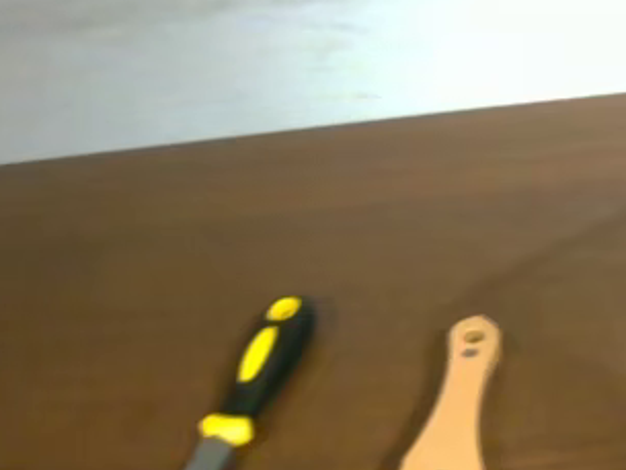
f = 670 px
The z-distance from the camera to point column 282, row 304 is 15 inches.
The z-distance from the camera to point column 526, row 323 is 14 inches.
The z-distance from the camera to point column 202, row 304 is 17 inches.
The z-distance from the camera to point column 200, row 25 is 23 inches.
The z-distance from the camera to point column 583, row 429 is 11 inches.
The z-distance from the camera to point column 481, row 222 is 18 inches.
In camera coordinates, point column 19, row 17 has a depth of 24 inches.
